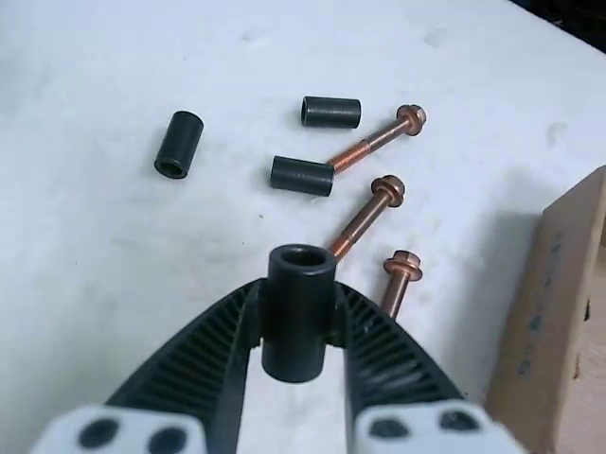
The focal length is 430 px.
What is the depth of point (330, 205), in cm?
24.2
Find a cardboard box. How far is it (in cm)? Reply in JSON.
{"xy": [547, 388], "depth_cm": 16.7}
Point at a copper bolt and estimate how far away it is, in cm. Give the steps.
Pixel: (388, 188)
Endpoints: (331, 243), (400, 180)
Span in pixels = √((400 − 331)² + (243 − 180)²) = 93 px
Real span ≈ 5.3 cm
Depth = focal length × real span / span in pixels = 430 × 5.3 / 93 = 24.5 cm
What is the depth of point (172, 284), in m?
0.206
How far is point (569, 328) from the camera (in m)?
0.175
